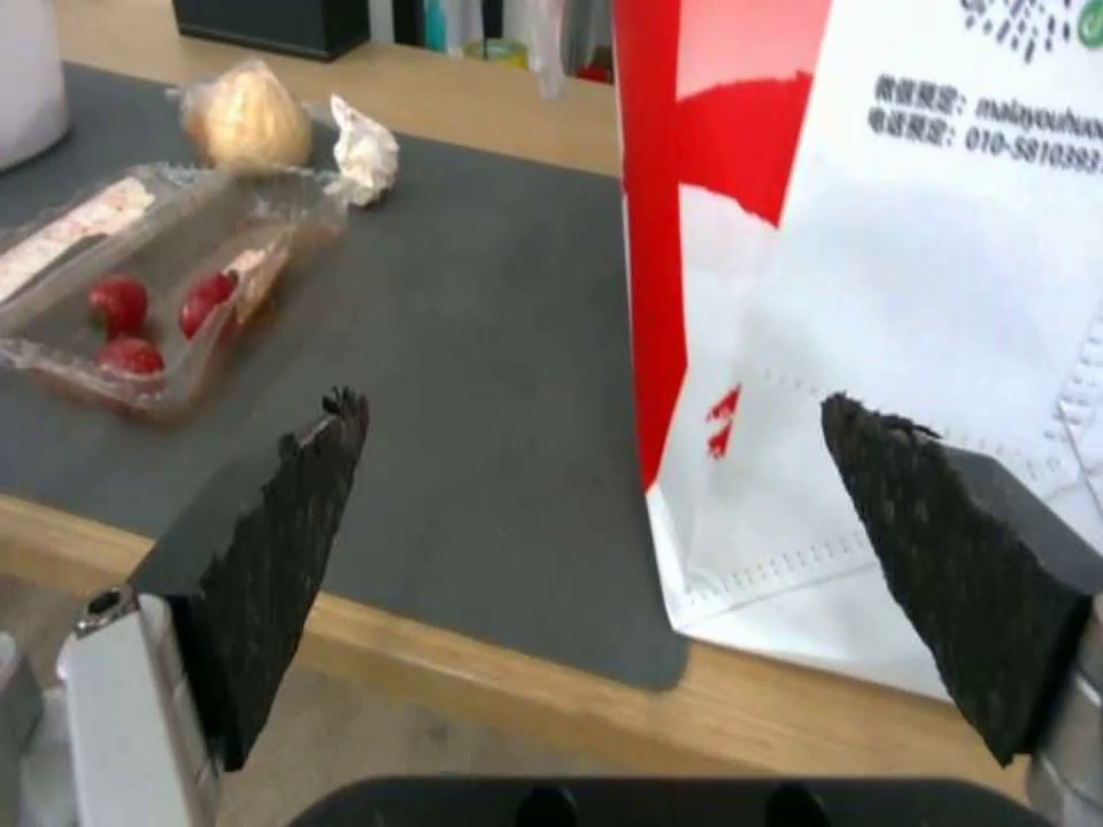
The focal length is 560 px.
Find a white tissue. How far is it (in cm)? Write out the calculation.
Location: (365, 153)
Opposite edges: (333, 151), (397, 148)
Apparent size = sqrt((397 - 333)**2 + (151 - 148)**2) = 64 px
Actual size ~ 5.1 cm
Depth = focal length * actual size / apparent size = 560 * 5.1 / 64 = 44.6 cm
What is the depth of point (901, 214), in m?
0.16
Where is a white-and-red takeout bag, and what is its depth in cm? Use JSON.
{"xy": [863, 179], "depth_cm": 15.7}
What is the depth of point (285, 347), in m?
0.34
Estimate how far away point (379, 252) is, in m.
0.42
